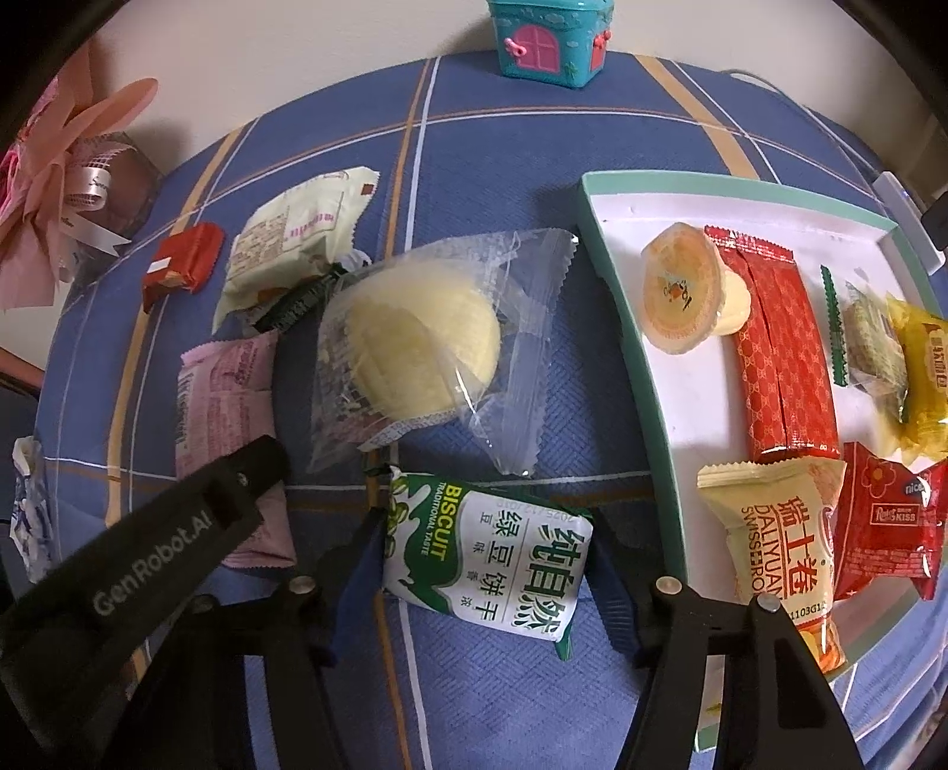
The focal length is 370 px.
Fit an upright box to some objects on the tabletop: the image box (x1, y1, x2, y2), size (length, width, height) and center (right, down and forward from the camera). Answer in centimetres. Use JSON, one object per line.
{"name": "round bread in plastic", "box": [345, 260, 501, 421], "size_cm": [4.9, 4.6, 3.9], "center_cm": [-1.6, -1.1, 12.4]}

